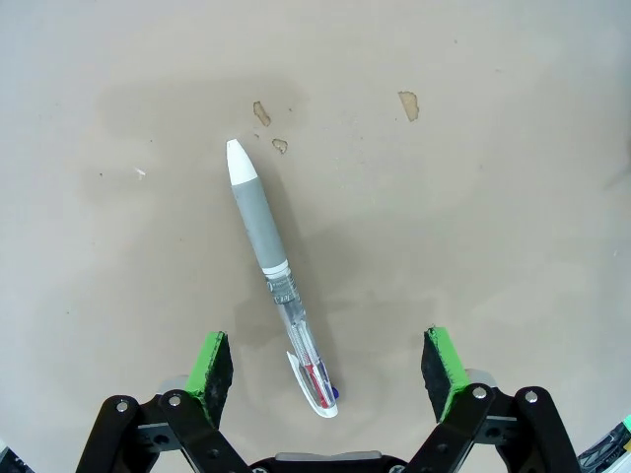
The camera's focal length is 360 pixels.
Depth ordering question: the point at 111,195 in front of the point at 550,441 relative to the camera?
no

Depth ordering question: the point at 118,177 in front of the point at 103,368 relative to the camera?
yes

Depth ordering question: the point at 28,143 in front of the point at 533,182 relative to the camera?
yes

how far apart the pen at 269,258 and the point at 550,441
Around 5 in.

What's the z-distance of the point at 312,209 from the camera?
Maybe 6 in.

